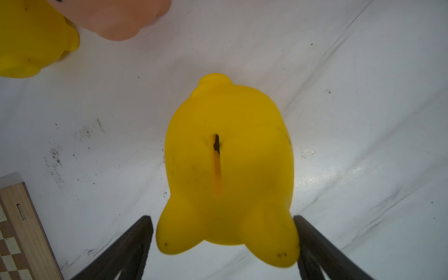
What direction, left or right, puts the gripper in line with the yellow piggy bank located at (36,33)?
left
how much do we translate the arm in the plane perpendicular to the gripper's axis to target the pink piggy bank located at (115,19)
left: 8.4 cm, then up: 11.0 cm
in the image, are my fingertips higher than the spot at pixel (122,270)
yes
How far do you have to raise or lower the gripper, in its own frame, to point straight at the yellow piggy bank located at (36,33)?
up: 10.3 cm
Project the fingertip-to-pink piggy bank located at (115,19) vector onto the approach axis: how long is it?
approximately 8.7 cm
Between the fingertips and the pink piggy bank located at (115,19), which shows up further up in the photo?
the pink piggy bank located at (115,19)
